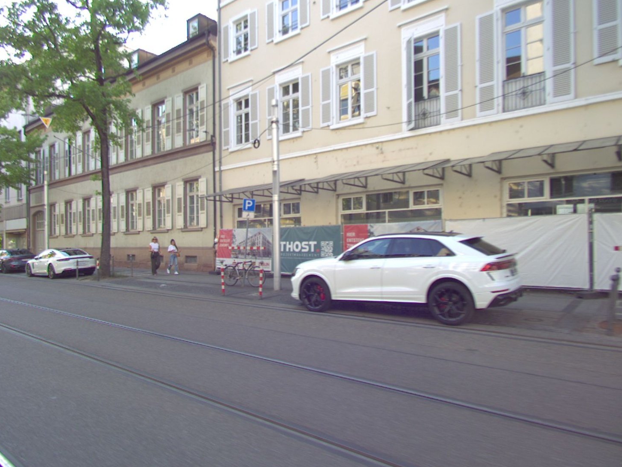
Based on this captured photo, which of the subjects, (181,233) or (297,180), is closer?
(297,180)

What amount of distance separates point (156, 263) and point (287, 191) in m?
7.28

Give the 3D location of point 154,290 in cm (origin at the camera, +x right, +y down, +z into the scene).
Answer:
(-549, 195, 1455)

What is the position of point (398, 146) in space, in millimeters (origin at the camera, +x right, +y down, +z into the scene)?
(2879, -2820, 14619)

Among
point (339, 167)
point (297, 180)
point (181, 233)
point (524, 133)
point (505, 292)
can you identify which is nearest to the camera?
point (505, 292)

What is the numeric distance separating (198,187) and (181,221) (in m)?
2.16

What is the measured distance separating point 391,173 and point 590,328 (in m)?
8.39

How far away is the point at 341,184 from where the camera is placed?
15.9 meters

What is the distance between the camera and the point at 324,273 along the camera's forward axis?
959 centimetres

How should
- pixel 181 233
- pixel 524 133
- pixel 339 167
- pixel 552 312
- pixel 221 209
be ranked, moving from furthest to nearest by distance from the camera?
pixel 181 233, pixel 221 209, pixel 339 167, pixel 524 133, pixel 552 312

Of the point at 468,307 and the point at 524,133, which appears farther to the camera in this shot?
the point at 524,133

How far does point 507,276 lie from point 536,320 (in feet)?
3.99

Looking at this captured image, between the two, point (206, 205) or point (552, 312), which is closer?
point (552, 312)

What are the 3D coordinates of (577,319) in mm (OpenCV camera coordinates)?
(4882, 1552, 8341)

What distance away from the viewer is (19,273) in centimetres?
2557

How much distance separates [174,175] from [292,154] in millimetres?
8111

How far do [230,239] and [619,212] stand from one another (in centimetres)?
1357

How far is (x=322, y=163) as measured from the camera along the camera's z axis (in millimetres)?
16447

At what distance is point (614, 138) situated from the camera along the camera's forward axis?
442 inches

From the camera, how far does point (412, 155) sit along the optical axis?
46.9 ft

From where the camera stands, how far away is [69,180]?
96.6ft

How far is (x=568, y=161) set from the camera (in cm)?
1180

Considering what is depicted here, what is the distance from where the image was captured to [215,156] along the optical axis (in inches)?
791
